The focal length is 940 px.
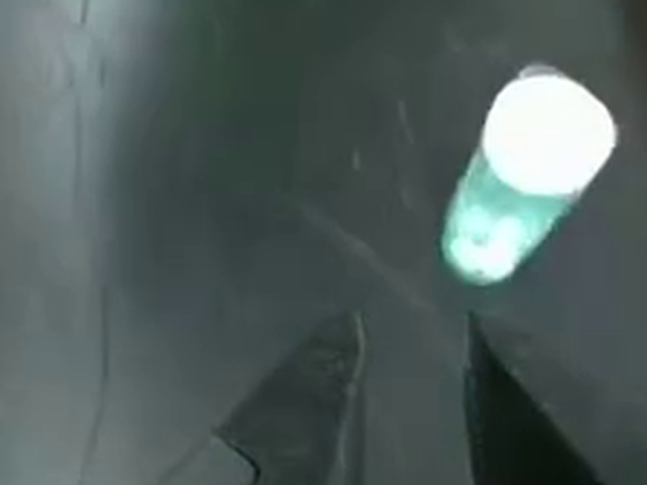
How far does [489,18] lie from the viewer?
11.19 inches

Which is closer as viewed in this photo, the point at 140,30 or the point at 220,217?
the point at 220,217

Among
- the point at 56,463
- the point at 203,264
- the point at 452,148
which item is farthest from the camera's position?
the point at 452,148

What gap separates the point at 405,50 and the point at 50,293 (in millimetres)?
122

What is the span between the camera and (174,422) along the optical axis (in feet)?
0.734

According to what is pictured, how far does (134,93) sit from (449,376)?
0.376ft

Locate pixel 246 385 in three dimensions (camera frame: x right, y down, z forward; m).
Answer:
(-0.018, 0.034, 0.229)

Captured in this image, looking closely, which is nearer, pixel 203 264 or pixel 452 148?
pixel 203 264

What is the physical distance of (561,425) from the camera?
2.99 inches

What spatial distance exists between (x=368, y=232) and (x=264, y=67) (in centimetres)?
5.9

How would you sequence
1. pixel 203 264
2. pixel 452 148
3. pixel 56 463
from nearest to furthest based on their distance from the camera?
pixel 56 463 → pixel 203 264 → pixel 452 148

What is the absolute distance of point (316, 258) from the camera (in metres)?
0.245

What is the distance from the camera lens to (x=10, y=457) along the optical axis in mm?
217

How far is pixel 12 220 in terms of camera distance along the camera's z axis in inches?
9.47

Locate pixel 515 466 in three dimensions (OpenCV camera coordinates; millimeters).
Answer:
(17, 20, 85)

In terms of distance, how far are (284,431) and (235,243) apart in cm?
17.0

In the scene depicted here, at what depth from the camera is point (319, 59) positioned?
0.890 feet

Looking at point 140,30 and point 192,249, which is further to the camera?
point 140,30

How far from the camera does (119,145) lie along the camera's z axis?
0.828ft

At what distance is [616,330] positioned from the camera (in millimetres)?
245

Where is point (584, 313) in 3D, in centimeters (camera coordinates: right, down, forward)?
(6.9, 1.8, 24.6)

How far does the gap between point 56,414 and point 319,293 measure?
0.228 ft

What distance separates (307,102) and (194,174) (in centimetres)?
3.9
